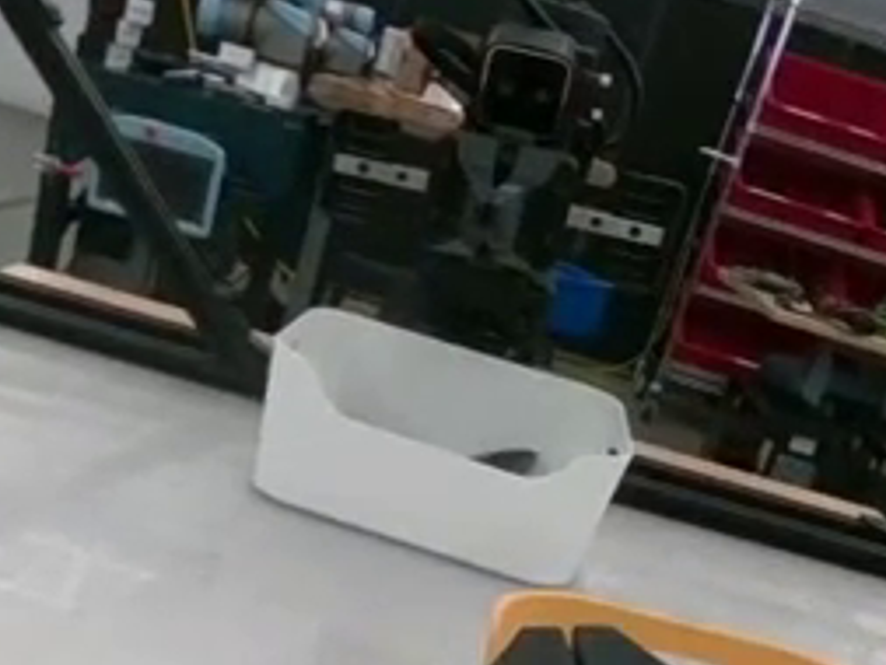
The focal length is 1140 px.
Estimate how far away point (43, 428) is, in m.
0.603
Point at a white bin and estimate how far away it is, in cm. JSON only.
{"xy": [372, 474], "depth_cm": 58.5}
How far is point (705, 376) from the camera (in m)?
3.995
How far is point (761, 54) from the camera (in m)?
4.317
